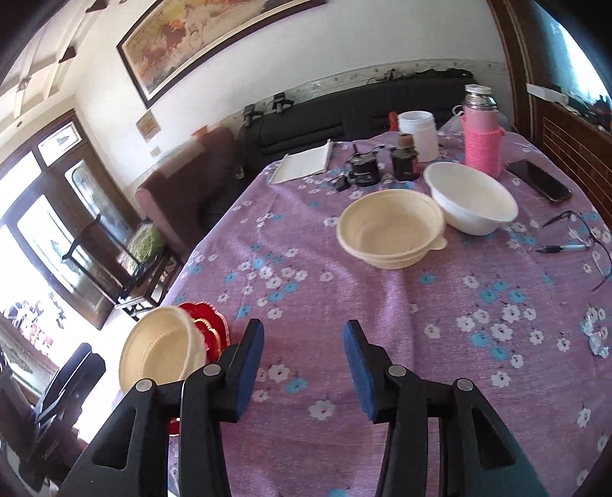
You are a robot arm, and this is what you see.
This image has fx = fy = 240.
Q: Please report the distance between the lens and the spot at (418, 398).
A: 6 centimetres.
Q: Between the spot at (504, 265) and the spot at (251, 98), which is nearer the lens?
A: The spot at (504, 265).
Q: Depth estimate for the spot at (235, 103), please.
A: 155 centimetres.
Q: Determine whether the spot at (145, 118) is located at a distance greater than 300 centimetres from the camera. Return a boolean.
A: False
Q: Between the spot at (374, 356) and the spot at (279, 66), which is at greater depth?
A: The spot at (279, 66).
